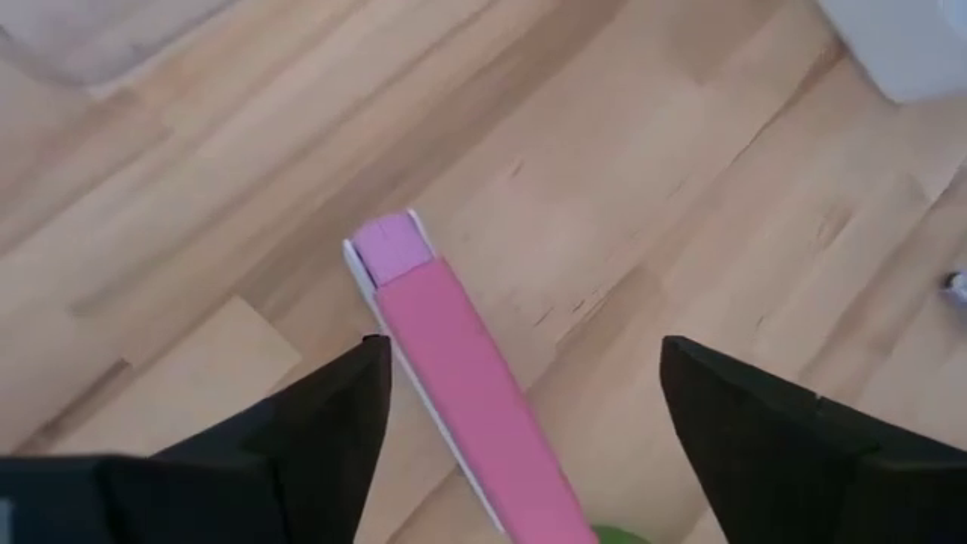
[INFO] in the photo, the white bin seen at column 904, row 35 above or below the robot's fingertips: above
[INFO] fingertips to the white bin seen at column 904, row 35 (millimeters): 356
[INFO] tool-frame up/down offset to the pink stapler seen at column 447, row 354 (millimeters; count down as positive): 36
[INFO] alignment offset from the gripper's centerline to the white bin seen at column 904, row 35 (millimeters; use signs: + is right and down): (248, -94)
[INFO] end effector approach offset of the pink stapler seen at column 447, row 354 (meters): 0.069
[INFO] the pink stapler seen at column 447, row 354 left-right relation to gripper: left
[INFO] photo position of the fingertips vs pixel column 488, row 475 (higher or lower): higher
